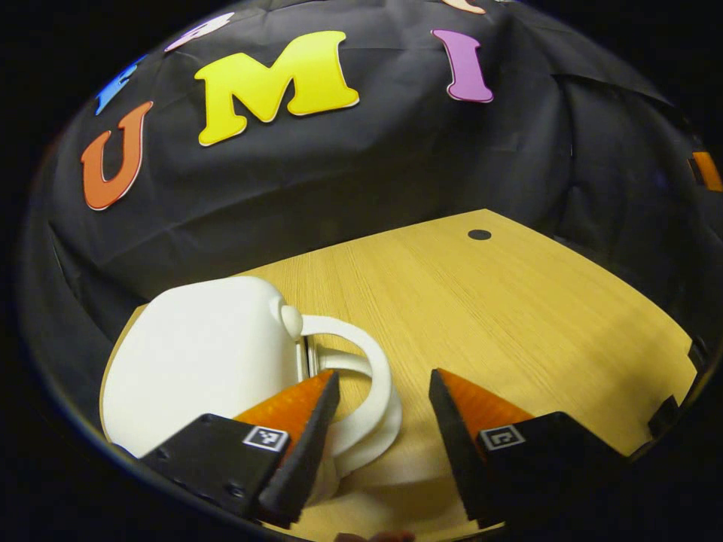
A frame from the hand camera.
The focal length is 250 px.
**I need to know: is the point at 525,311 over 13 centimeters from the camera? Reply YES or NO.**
YES

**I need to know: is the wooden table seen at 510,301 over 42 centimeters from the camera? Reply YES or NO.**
NO

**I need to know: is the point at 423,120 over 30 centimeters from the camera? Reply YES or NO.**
YES

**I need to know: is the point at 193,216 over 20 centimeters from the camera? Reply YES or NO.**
YES

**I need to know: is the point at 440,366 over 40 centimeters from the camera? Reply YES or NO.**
NO

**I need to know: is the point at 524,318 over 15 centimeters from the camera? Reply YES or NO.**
YES

